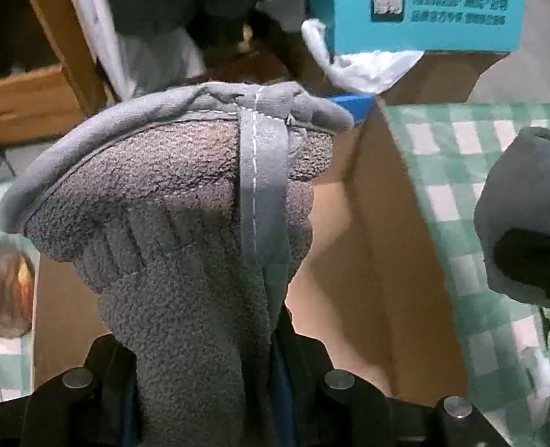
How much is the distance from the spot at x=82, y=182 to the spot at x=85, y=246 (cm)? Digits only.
1.5

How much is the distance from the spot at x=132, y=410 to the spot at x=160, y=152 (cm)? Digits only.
5.6

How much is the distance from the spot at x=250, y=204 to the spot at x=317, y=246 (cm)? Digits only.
25.0

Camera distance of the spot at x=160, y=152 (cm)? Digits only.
7.8

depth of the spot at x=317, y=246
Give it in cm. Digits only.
32.9

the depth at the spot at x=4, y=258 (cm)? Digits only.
26.1

